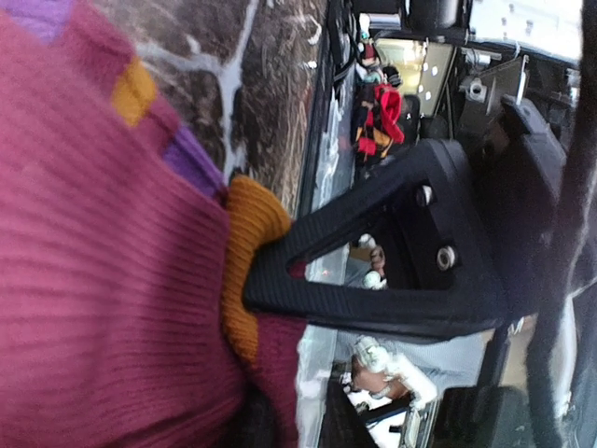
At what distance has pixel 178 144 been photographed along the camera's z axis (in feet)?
0.219

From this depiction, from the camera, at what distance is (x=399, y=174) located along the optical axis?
9.7cm

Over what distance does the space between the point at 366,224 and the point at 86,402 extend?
8.9 cm

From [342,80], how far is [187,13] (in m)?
0.355

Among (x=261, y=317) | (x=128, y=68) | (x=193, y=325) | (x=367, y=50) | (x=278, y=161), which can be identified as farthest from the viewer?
(x=367, y=50)

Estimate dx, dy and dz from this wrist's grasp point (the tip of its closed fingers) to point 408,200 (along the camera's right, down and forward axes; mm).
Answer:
(36, -60, 10)

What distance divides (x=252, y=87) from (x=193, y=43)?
4.3 cm

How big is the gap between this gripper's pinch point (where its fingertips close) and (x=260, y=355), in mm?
19

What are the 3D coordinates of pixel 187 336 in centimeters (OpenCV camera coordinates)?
(-2.3, 2.5, 6.6)

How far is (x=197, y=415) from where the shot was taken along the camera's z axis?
0.214 feet

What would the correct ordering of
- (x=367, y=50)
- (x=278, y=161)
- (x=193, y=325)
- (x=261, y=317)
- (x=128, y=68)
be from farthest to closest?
(x=367, y=50) → (x=278, y=161) → (x=261, y=317) → (x=193, y=325) → (x=128, y=68)

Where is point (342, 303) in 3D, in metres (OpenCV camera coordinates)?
(0.014, 0.021, 0.084)

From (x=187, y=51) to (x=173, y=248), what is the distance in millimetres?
48

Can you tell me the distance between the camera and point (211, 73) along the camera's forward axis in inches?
3.22

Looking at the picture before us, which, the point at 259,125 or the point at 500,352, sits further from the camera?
the point at 259,125

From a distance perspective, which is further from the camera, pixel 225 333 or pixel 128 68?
pixel 225 333

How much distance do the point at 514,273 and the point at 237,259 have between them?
8.1 cm

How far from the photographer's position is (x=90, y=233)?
1.63 inches

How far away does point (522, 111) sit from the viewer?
0.079 metres

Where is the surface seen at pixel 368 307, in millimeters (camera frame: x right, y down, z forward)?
(21, 22, 83)

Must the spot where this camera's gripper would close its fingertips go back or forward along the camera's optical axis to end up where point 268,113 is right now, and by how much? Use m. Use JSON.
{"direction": "forward", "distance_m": 0.042}

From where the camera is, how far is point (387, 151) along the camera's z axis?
0.737 meters

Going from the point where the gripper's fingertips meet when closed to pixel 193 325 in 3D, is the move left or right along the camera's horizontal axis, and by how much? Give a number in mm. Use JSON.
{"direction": "left", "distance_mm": 24}

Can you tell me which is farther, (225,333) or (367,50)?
(367,50)

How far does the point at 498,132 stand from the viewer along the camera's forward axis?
3.41 inches

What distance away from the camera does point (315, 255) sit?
0.096 meters

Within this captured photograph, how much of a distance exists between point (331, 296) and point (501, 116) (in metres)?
0.080
